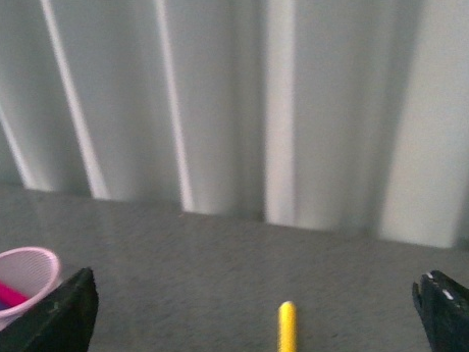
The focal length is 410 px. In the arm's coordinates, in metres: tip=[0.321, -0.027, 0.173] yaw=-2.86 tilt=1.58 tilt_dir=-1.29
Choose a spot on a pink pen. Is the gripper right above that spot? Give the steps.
Pink pen: at (7, 295)
Spot straight below the gripper: below the picture
Gap right in the picture: about -0.231 m
Gap up in the picture: about 0.216 m
Picture right, in the arm's axes = (cos(yaw), sin(yaw)) = (cos(-2.86), sin(-2.86)) = (-0.961, -0.278)
Picture up, in the arm's axes = (-sin(yaw), cos(yaw)) = (0.278, -0.961)
Move = gap right * picture right + gap up * picture up = -0.231 * (-0.961, -0.278) + 0.216 * (0.278, -0.961) = (0.282, -0.143) m
New position = tip + move = (0.321, -0.027) + (0.282, -0.143) = (0.603, -0.170) m
Length of the move = sqrt(0.282^2 + (-0.143)^2) = 0.316 m
Lined up (within 0.02 m)? 0.316 >= 0.02, so no
